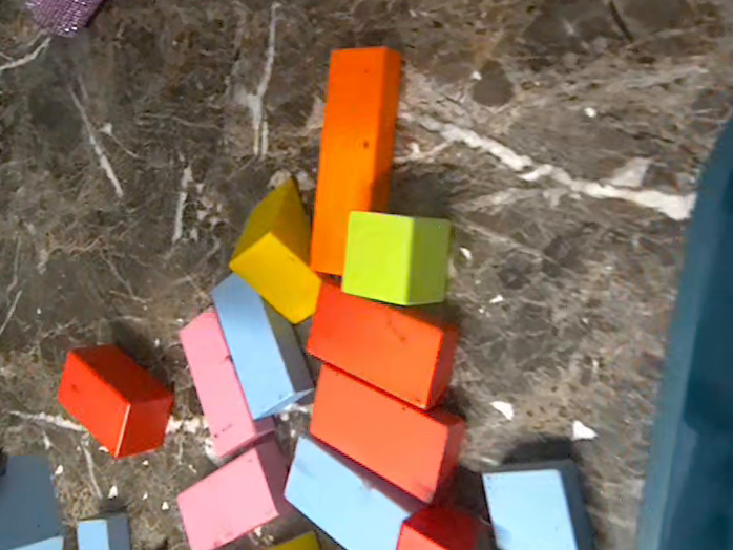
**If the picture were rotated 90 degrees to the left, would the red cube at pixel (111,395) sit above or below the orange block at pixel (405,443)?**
Below

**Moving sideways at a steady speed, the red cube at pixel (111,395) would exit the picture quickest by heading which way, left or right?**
Left

